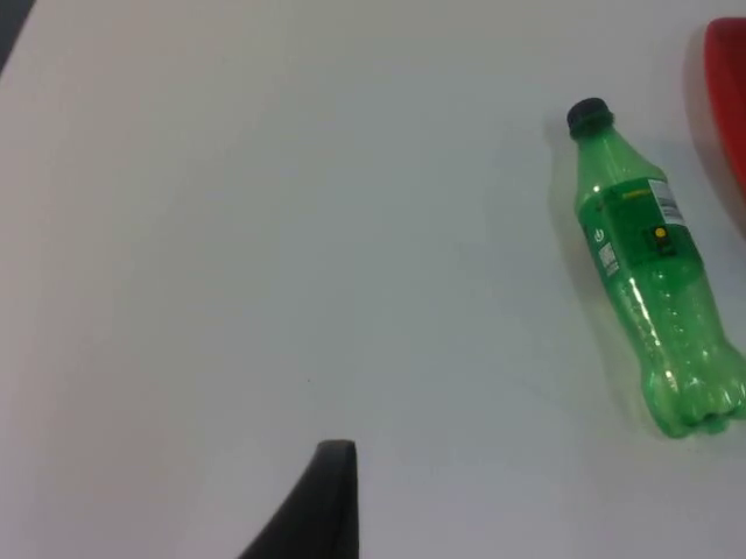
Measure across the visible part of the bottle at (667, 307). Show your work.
Real size ≈ 24.2 cm
Edge pixels: (590, 99), (714, 432)
Apparent size = √((714 − 590)² + (432 − 99)²) = 355 px
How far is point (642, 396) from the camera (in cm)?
44.7
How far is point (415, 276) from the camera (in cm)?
47.7
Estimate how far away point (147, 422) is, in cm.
41.9
